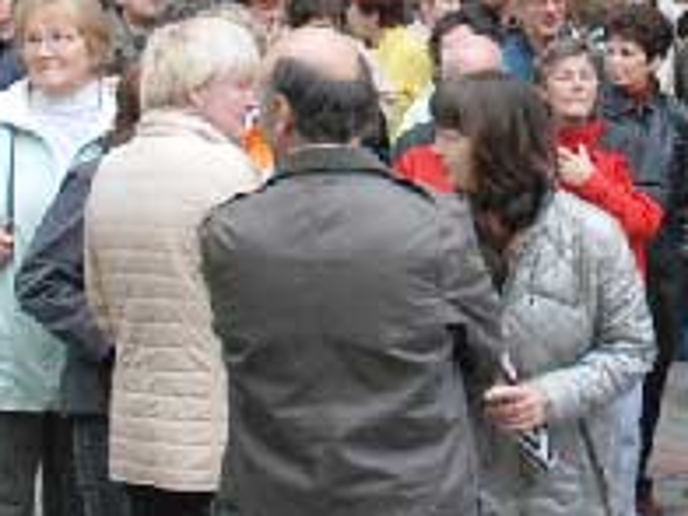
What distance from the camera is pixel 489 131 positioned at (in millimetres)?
5911

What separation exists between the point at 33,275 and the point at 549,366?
4.15 ft

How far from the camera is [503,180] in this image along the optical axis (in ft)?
19.6

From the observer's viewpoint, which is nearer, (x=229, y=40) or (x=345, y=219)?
(x=345, y=219)

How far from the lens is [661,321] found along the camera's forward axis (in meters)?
9.58

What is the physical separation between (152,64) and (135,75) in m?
0.29

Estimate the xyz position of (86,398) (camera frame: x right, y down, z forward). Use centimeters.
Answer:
(-61, 33, 650)

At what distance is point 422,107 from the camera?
940 cm

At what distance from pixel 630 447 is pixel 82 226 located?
156 cm

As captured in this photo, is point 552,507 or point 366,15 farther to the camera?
point 366,15

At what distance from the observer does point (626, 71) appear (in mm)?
9314

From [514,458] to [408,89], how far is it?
4984 millimetres

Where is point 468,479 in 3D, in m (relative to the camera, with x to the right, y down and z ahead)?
(0.23, 0.42, 5.18)

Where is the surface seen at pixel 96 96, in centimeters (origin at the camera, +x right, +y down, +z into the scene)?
(-65, -42, 719)

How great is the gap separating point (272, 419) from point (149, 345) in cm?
97

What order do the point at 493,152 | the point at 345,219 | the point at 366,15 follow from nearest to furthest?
the point at 345,219 → the point at 493,152 → the point at 366,15

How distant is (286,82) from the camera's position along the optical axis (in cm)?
520

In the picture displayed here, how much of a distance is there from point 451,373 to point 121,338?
1.14 m

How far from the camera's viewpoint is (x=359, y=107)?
519cm

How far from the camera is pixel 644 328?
6.07 metres

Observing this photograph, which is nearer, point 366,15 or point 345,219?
point 345,219

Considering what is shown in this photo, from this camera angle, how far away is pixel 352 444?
503 cm

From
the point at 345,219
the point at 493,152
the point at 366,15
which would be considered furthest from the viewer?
the point at 366,15
